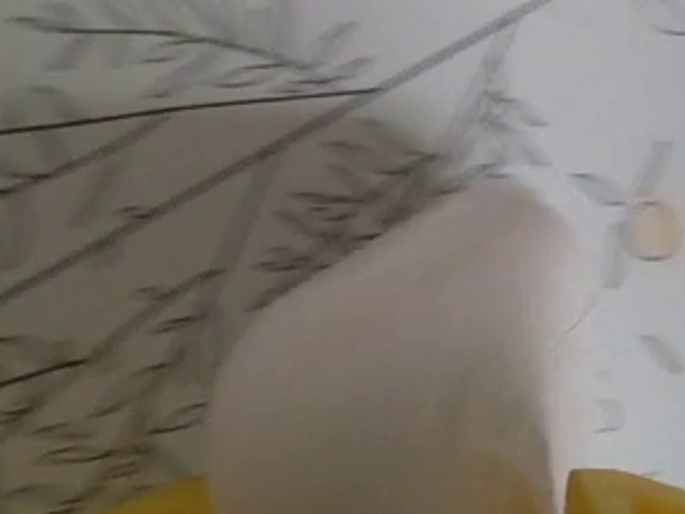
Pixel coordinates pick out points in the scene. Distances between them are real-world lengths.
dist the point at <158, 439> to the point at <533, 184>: 6.1cm.
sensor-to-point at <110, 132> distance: 10.6cm.
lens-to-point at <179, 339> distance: 11.0cm.
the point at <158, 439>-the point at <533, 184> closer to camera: The point at <158, 439>.
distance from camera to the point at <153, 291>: 10.8cm.
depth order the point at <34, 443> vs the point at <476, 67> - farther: The point at <476, 67>.
